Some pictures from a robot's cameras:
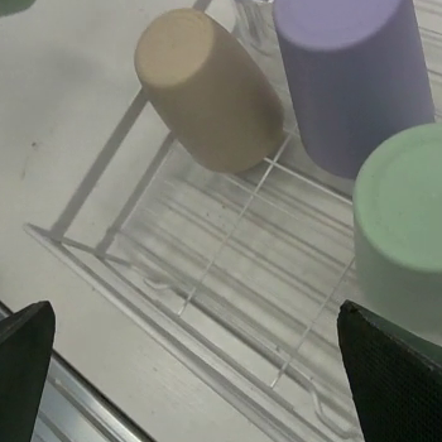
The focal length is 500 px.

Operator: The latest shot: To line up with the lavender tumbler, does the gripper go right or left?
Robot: Right
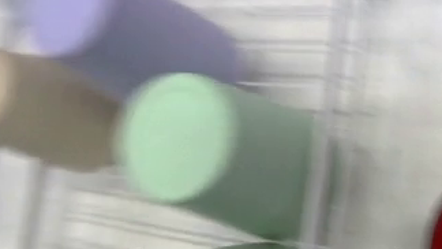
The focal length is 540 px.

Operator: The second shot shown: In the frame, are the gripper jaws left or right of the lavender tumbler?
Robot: Right
